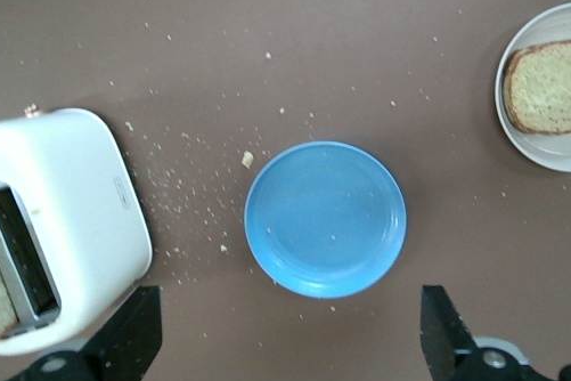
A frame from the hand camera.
1. Determine whether the white toaster must be displaced right or left in the image frame to align with the gripper.
right
2. The white toaster is the destination. Which way should the blue plate seen at column 325, row 208 be pushed: left or right?
left
3. Advancing 0.3 m: do the gripper fingertips pass the white toaster? Return a boolean.
True
4. After the gripper moves 0.6 m in its pointing direction, are the fingertips short of the point level with the blue plate seen at column 325, row 208? Return a boolean.
False
